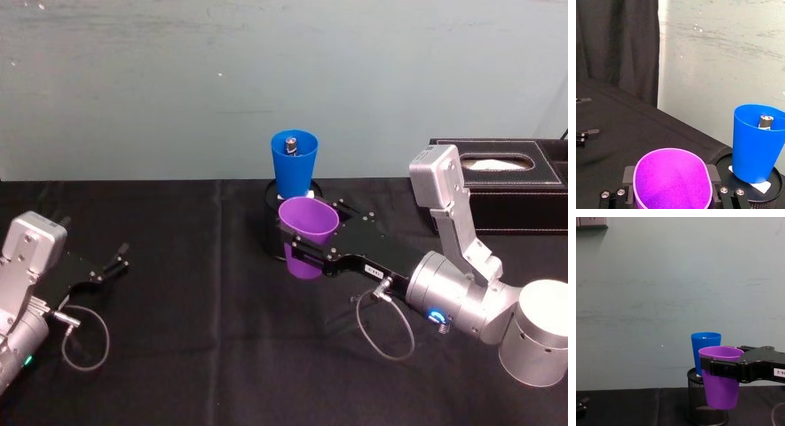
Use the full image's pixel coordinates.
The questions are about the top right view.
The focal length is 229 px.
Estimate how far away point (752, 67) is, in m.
0.71
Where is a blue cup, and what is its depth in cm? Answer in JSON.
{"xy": [762, 141], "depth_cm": 23.8}
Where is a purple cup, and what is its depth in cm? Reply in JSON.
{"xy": [671, 187], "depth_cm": 16.8}
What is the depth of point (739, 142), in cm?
25.9
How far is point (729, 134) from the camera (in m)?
0.85
